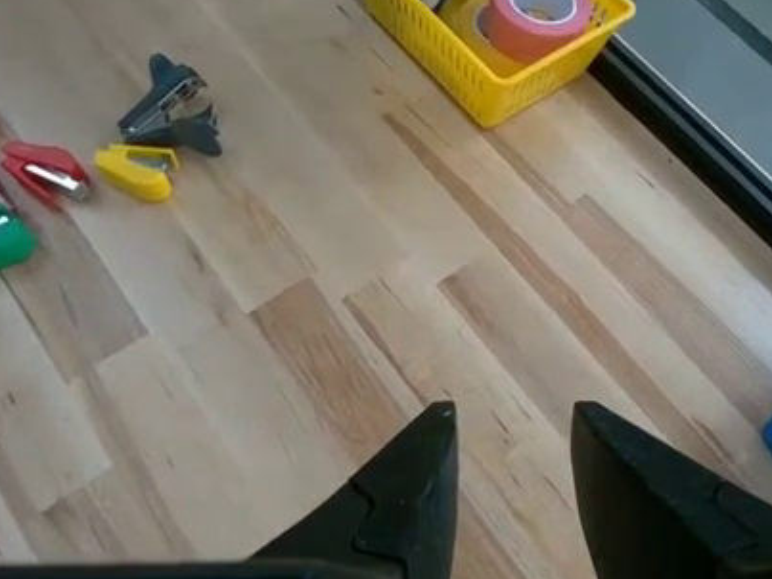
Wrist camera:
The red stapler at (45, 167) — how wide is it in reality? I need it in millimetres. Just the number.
29
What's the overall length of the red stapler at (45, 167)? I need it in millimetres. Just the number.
42
